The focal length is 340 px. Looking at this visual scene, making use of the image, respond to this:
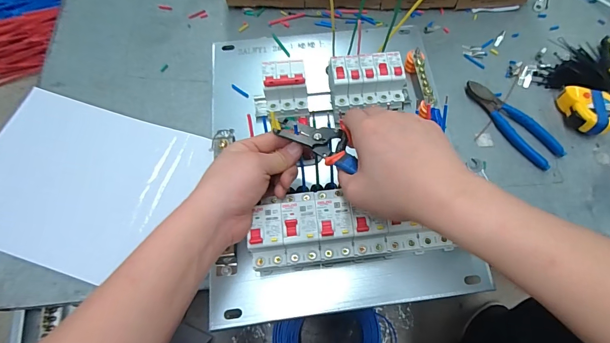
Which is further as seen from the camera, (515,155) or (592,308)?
(515,155)

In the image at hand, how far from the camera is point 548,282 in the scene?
0.228 meters

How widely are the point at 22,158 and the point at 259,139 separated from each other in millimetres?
387

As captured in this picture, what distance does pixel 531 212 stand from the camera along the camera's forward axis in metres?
0.238

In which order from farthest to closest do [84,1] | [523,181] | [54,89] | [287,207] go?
[84,1] > [54,89] > [523,181] > [287,207]

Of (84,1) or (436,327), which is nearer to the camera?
(84,1)

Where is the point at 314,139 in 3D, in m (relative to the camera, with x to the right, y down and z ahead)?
(0.012, -0.034, 0.359)

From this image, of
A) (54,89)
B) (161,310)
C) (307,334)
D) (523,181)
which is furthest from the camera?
(307,334)

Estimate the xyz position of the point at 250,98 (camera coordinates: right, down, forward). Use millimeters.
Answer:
(-76, -105, 497)

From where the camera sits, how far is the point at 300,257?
357 mm

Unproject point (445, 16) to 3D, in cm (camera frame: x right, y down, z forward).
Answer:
(24.5, -26.9, 57.1)

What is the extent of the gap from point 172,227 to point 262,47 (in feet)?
1.133

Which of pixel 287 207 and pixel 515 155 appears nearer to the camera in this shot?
pixel 287 207

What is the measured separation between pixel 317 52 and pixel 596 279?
0.448 metres

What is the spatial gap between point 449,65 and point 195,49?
0.404 metres

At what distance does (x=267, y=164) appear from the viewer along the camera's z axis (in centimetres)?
34.4

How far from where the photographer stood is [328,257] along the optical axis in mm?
357

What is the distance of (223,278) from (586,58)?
61.3 centimetres

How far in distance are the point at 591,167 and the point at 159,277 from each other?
1.820 feet

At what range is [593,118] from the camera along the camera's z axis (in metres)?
0.438

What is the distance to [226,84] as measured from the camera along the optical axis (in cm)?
50.5

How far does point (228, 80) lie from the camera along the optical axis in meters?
0.508

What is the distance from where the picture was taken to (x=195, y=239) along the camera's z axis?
0.974ft
